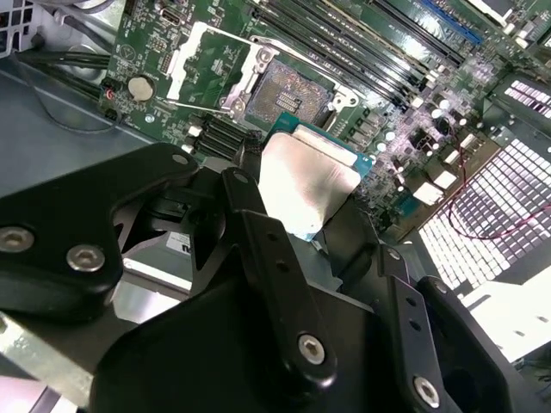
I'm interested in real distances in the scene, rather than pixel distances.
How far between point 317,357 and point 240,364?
0.54 inches

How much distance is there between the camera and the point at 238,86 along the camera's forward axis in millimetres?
279

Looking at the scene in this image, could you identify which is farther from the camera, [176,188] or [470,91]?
[470,91]

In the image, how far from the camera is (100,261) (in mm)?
62

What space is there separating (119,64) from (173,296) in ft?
0.636

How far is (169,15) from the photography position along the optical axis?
0.243 metres

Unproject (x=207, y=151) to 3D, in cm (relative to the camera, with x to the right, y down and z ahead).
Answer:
(-6.2, -4.9, 31.7)

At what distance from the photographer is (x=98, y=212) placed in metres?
0.071

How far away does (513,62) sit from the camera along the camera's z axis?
24.6cm

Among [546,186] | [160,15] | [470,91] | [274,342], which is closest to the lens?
[274,342]

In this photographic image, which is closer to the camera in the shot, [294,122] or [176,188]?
[176,188]

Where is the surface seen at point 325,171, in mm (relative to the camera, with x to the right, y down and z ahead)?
(22, -14, 143)

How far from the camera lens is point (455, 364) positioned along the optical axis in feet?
0.305

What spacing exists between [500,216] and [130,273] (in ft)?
0.851

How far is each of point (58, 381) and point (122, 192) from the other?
0.040 m

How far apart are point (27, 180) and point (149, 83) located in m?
0.119

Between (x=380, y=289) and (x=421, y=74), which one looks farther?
(x=421, y=74)

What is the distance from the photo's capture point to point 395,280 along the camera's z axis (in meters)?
0.097

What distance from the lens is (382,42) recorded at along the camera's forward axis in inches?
10.26

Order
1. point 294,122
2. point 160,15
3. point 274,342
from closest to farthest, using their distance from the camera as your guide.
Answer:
point 274,342 < point 294,122 < point 160,15

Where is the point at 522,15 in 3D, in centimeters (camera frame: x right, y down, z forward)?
(18.4, -14.0, 25.0)

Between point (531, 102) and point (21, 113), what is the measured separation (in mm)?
382

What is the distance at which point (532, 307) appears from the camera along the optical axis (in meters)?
0.469
